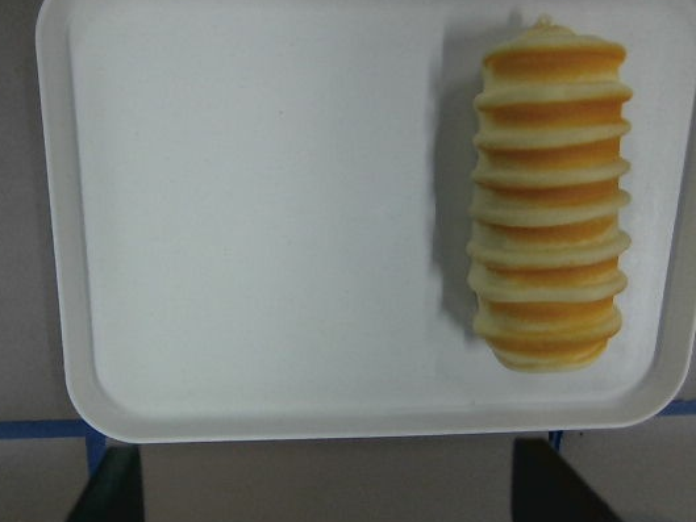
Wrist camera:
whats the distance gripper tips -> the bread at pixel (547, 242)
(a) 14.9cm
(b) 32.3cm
a
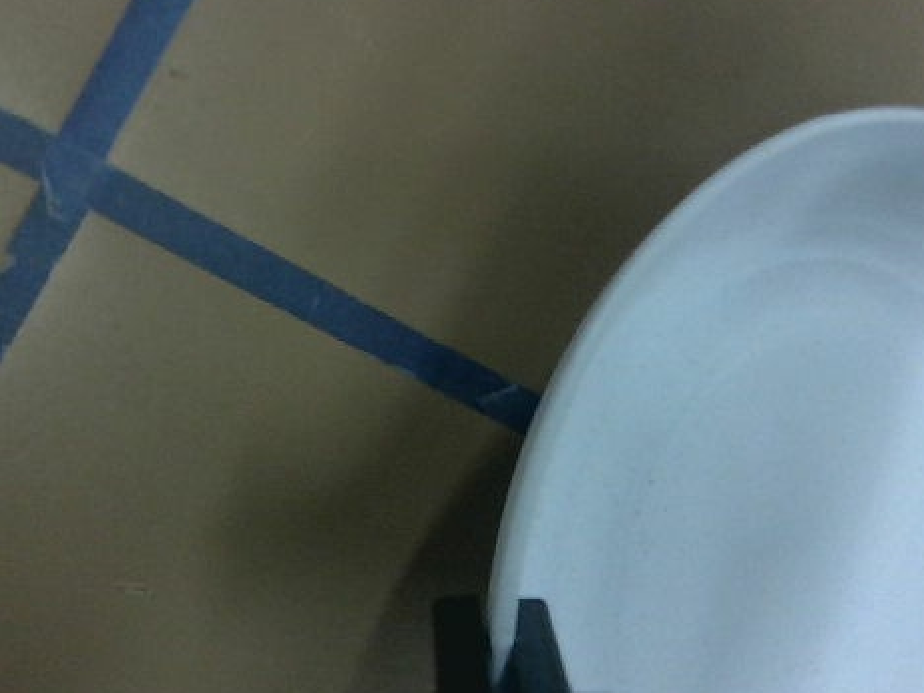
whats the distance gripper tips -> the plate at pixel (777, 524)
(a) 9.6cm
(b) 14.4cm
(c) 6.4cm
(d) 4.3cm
a
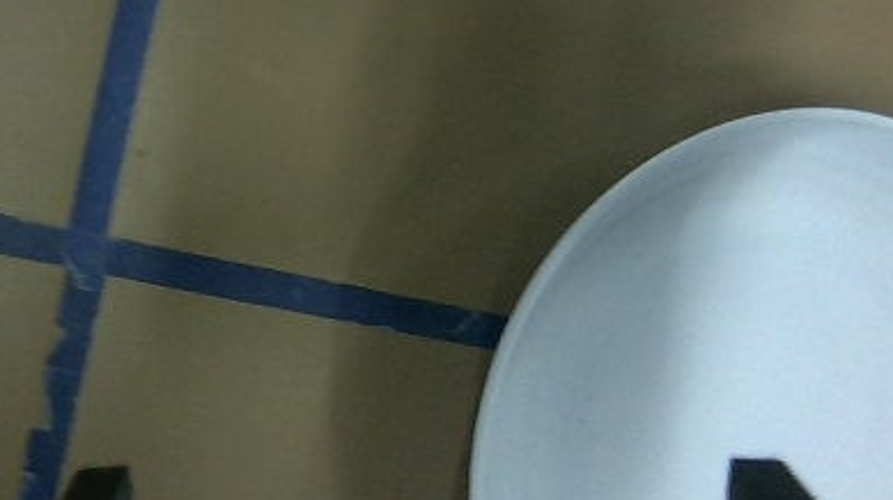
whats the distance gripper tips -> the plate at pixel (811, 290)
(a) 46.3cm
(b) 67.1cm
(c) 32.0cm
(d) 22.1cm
d
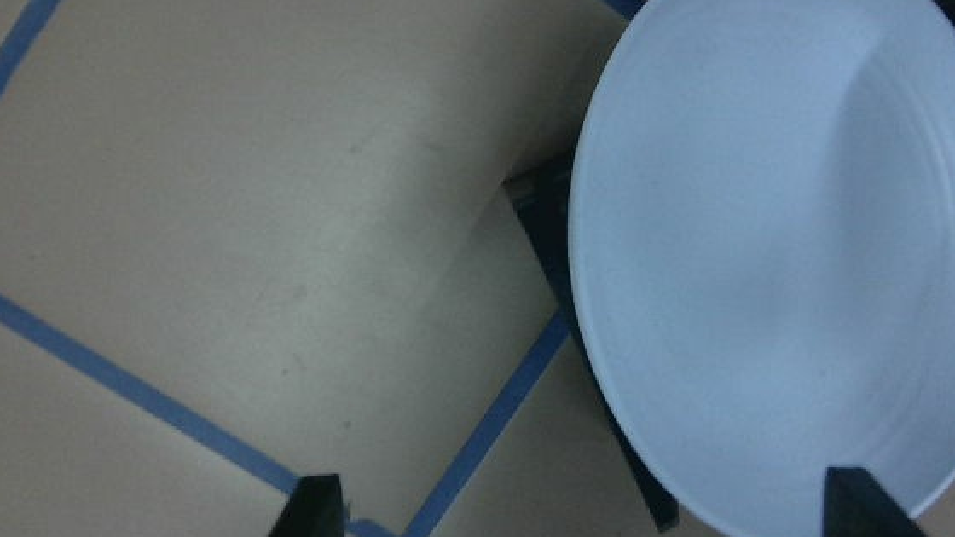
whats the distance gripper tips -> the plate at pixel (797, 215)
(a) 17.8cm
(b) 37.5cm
a
